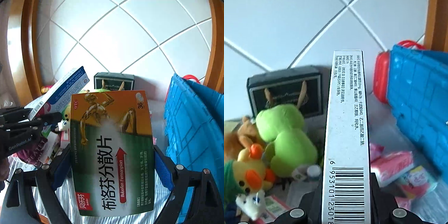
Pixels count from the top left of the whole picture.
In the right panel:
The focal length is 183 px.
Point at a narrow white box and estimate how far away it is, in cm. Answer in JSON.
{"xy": [348, 141], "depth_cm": 9.6}
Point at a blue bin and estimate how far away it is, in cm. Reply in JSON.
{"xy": [438, 105], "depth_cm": 39.1}
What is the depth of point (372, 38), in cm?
78.3
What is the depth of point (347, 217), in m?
0.077
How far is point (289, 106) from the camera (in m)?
0.498
